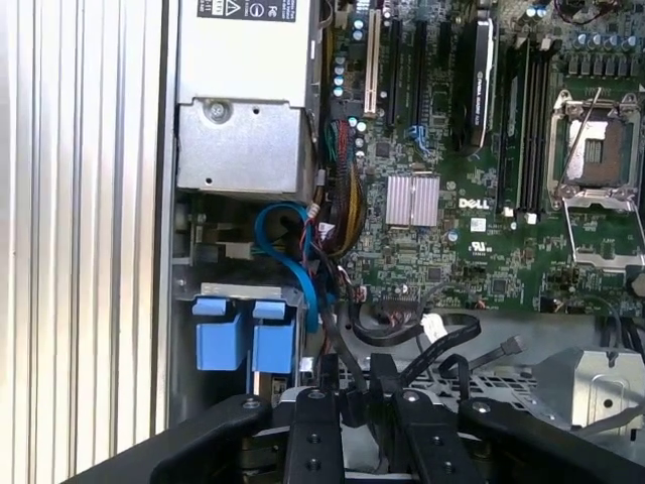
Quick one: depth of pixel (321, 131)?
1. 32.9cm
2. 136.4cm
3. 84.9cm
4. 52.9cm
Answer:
1
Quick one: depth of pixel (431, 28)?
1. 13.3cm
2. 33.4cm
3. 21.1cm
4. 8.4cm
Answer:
2
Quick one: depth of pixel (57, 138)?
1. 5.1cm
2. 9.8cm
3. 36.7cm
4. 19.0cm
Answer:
3
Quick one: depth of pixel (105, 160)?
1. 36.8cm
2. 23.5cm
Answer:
1
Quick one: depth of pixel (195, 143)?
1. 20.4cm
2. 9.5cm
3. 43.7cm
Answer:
1
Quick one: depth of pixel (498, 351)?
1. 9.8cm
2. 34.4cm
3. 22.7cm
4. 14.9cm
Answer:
2
